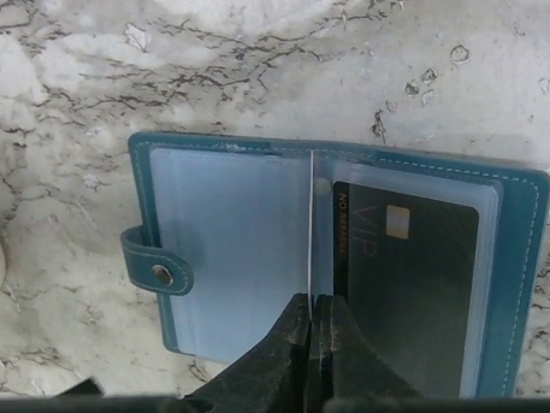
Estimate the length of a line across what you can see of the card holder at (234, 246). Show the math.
True size ≈ 15.9 cm
Edges: (123, 237), (532, 286)
Size in the image = √((532 − 123)² + (286 − 237)²) = 412 px
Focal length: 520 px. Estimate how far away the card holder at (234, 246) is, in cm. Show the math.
Distance from the camera = focal length × true size ÷ size in the image = 520 × 15.9 ÷ 412 = 20.1 cm
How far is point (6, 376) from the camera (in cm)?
29.8
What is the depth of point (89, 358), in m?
0.272
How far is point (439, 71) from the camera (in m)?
0.172
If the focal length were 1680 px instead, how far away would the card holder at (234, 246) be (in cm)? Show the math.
Distance from the camera = focal length × true size ÷ size in the image = 1680 × 15.9 ÷ 412 = 64.8 cm
